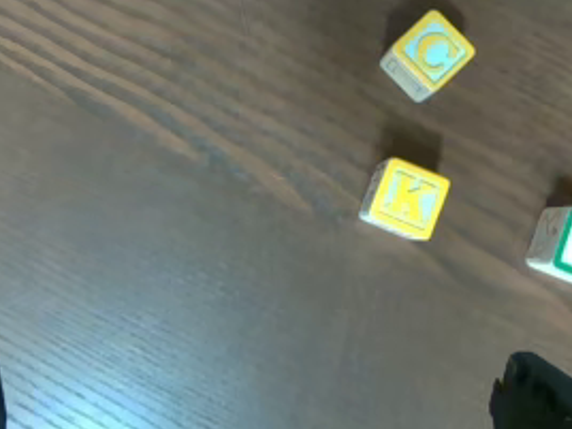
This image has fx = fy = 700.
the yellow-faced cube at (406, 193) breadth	3.5 cm.
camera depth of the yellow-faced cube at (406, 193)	31.9 cm.
